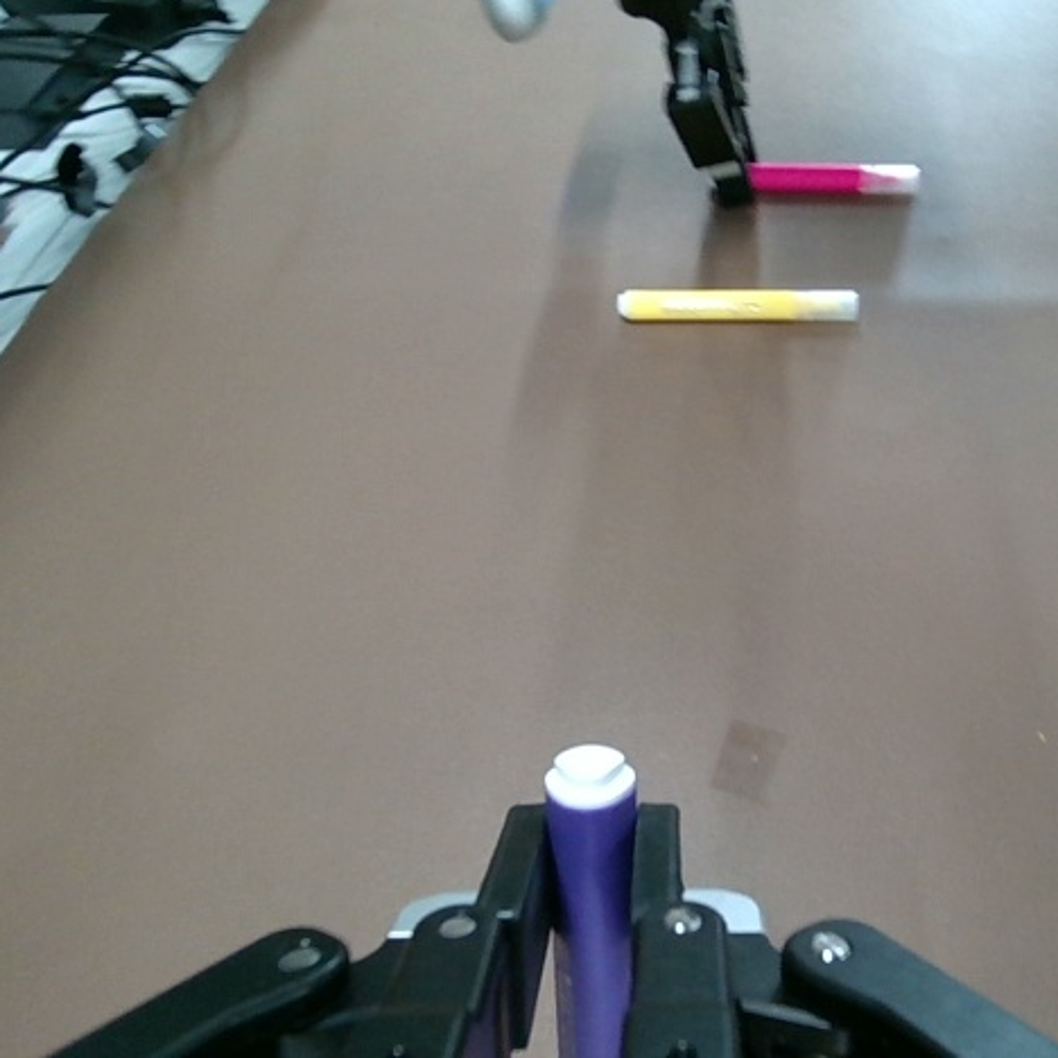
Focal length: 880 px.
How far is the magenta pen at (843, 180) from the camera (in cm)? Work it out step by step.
Actual size ~ 10.9 cm
Edges: (751, 180), (918, 180)
Size in the image = 918 - 751 = 167 px
Distance from the camera = focal length * actual size / size in the image = 880 * 10.9 / 167 = 57.4 cm
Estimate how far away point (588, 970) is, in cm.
15.1
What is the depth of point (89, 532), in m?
0.448
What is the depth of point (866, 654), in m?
0.380
